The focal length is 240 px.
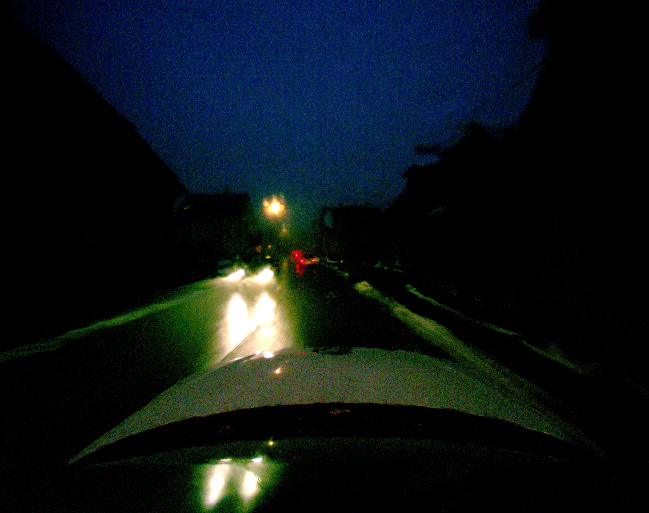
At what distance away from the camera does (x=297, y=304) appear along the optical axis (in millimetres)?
7603

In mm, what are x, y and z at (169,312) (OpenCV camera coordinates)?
(-4380, 1571, 6669)

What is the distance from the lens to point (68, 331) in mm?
4804

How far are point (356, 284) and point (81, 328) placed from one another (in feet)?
29.1

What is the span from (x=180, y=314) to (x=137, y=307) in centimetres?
149

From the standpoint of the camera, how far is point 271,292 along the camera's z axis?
33.6 feet

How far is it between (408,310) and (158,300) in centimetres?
775

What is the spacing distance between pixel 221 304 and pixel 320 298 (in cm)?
332

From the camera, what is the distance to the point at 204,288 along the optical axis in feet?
35.8

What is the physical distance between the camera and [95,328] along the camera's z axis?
5.21 meters

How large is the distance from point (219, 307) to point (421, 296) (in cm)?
697

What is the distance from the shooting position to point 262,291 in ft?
33.5

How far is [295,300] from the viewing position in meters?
8.34

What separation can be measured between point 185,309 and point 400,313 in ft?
19.9

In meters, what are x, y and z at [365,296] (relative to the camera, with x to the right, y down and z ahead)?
(1.36, 1.51, 8.90)

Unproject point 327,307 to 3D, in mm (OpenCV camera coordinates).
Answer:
(-57, 1540, 7220)

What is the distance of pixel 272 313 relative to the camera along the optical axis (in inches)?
258

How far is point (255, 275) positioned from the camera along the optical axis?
1209 centimetres
